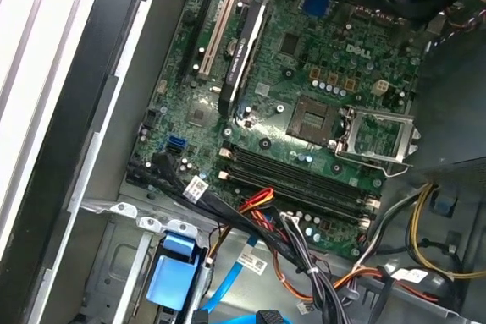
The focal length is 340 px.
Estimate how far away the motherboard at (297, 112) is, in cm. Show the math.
Physical span ≈ 24.9 cm
Edge pixels: (165, 64), (409, 153)
Span in pixels = √((409 - 165)² + (153 - 64)²) = 260 px
Depth = focal length × physical span / span in pixels = 340 × 24.9 / 260 = 32.6 cm
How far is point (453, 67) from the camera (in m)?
0.30
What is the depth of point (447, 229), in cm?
34.3
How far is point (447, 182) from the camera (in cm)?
30.3
